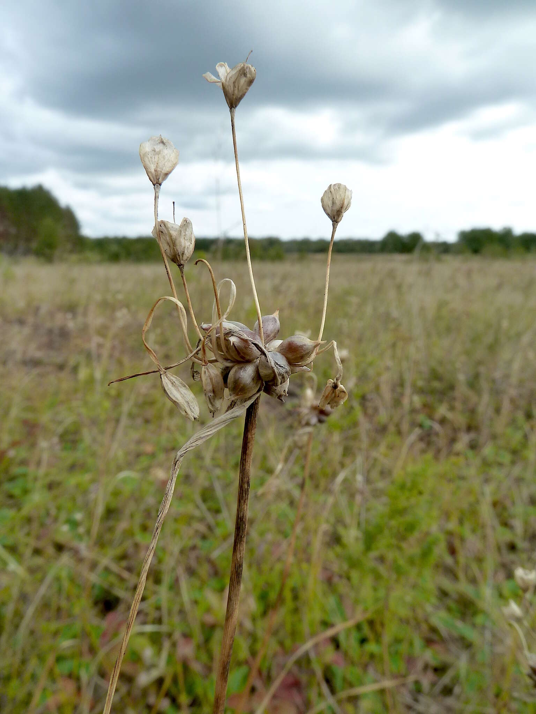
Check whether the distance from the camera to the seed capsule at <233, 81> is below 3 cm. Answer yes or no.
no
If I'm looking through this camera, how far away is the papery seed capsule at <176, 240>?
7.3 cm
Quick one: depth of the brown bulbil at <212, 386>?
7.8 cm
